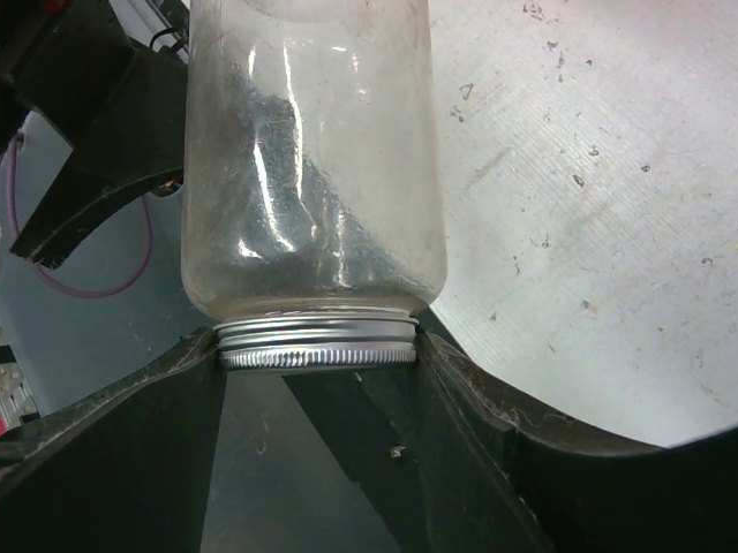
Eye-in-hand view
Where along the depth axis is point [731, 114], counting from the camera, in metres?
0.364

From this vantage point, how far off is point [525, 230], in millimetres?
416

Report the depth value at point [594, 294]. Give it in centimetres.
39.5

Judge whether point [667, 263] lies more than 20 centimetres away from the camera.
yep

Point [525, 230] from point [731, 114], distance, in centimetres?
15.4

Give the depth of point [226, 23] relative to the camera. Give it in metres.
0.117

